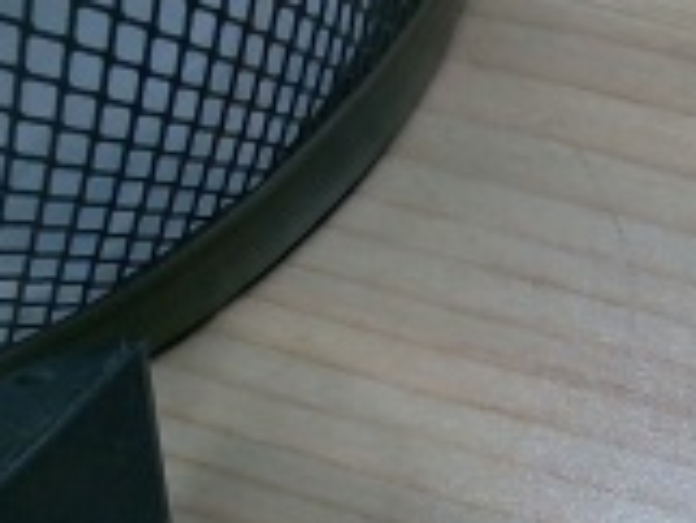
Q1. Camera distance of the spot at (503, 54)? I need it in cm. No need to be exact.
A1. 17 cm

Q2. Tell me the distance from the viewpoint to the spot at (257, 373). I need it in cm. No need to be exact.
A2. 15 cm

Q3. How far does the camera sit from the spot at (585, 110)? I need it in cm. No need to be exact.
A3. 16 cm

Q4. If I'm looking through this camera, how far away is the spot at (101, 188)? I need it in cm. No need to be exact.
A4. 15 cm

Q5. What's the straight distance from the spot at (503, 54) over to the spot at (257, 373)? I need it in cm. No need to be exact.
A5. 7 cm

